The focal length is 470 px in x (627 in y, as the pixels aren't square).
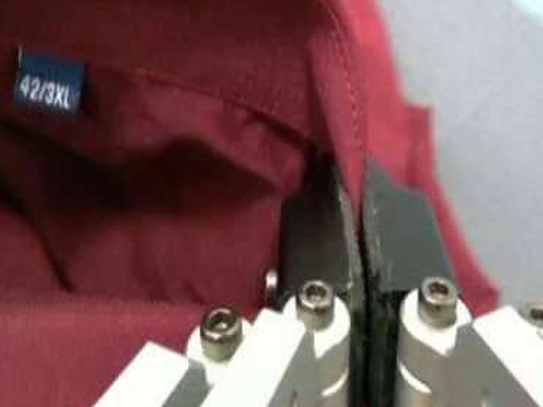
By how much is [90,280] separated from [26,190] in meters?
0.032

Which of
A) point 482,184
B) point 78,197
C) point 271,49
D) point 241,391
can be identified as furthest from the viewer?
point 482,184

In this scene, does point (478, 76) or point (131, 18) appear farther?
point (478, 76)

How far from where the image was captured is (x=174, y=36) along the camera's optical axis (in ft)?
0.420

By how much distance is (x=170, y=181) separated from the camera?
175 millimetres

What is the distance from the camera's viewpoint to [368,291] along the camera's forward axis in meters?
0.100

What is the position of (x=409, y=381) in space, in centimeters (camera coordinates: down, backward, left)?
(2.5, -8.9, -2.6)

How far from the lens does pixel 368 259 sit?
0.103 metres

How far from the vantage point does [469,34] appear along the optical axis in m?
0.330

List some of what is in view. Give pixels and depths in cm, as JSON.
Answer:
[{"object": "small blue size tag", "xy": [48, 87], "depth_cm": 15.7}]

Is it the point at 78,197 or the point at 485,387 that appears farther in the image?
the point at 78,197

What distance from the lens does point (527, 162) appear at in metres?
0.300

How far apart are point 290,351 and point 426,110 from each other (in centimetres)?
19.6

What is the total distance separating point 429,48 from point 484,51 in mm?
56

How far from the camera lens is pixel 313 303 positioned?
0.288 feet

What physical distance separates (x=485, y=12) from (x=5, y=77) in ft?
1.083

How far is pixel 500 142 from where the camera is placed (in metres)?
0.298

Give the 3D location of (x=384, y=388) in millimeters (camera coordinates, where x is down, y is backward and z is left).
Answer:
(30, -100, -24)
